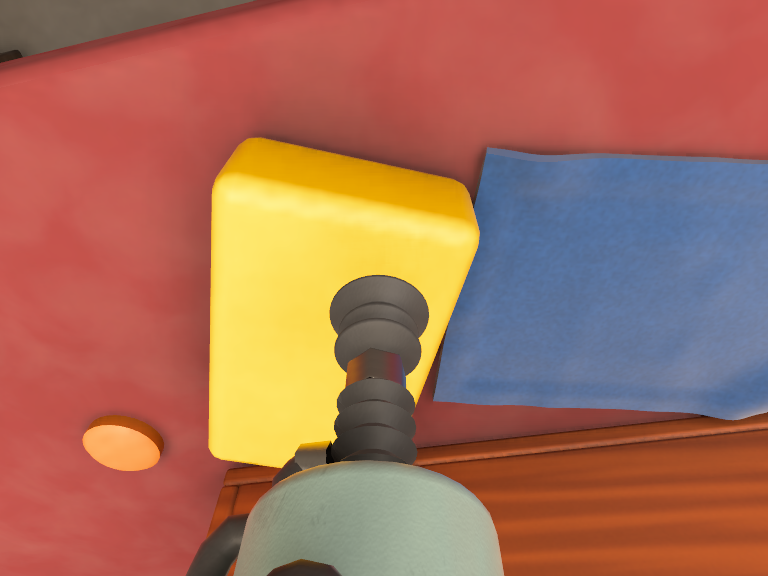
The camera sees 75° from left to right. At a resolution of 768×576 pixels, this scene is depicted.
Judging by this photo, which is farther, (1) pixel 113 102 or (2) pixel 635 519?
(2) pixel 635 519

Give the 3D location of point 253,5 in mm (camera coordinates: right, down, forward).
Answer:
(-47, -101, 178)

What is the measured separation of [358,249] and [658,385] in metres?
0.189

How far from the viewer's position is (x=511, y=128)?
0.603 feet

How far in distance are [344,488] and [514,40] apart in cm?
15.6

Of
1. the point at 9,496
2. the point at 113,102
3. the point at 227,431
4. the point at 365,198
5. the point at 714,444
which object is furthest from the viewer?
the point at 9,496

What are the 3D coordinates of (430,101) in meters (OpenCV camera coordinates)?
(0.017, -0.067, 0.179)

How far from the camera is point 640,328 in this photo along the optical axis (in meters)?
0.235

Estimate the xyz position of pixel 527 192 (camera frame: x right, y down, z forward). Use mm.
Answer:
(56, -37, 193)

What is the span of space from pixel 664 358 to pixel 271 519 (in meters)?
0.236

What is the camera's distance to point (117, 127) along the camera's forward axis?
18.6 cm

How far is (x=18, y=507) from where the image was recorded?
34.8 centimetres

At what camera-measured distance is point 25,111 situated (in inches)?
7.22

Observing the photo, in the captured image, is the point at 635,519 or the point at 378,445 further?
the point at 635,519

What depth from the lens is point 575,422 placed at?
283 mm

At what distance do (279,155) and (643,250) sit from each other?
153 millimetres

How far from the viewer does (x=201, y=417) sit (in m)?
0.286

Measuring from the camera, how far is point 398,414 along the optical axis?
0.093 m

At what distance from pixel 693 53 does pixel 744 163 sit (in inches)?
1.87

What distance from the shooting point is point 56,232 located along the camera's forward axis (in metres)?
0.214

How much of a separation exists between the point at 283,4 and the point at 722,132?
164 mm

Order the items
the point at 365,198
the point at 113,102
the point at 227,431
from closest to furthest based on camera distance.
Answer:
1. the point at 365,198
2. the point at 113,102
3. the point at 227,431
